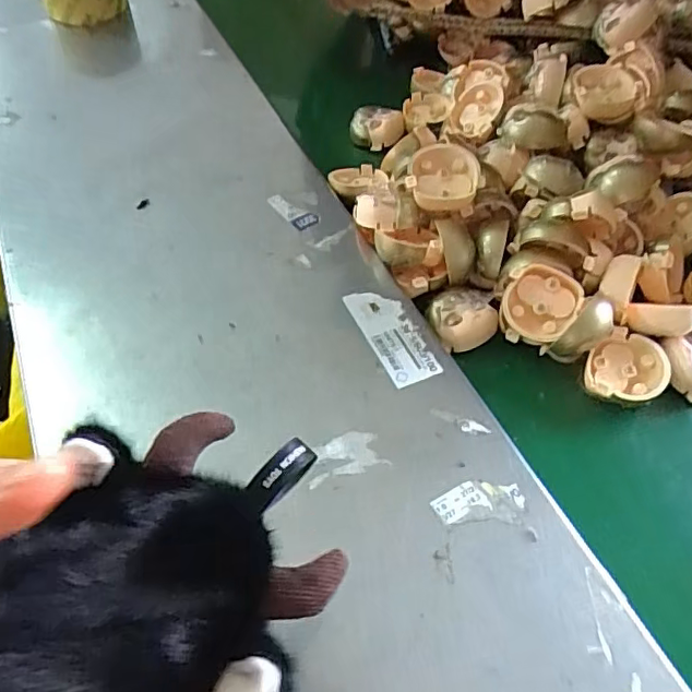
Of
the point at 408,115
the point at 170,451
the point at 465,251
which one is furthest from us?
the point at 408,115

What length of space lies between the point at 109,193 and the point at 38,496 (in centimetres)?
38.5

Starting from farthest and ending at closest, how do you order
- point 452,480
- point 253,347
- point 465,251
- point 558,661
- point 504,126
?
1. point 504,126
2. point 465,251
3. point 253,347
4. point 452,480
5. point 558,661

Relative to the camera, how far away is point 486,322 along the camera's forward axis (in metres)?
0.409

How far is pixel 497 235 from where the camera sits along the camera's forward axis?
1.384 feet

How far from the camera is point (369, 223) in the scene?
430mm

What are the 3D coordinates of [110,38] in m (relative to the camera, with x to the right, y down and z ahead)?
(-0.241, -0.315, 0.631)

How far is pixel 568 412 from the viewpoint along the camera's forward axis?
38.6 centimetres

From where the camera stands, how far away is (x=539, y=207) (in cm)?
43.1

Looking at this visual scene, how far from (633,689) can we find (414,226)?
298mm

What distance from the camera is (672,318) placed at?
1.274 feet

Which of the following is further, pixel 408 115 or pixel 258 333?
pixel 408 115

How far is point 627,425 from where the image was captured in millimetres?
381

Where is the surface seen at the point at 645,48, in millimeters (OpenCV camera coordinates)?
(241, -239, 494)

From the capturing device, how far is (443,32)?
0.657m

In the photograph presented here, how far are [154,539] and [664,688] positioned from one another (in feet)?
0.778

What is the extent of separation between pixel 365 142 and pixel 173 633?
0.460 metres

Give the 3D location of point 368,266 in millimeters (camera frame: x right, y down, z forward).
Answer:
(15, -55, 427)

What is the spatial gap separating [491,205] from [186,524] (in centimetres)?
33.5

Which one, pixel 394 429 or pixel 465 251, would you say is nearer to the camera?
pixel 394 429

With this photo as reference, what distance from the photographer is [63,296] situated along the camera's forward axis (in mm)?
414

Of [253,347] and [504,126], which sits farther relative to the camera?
[504,126]

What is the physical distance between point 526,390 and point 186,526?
278 millimetres
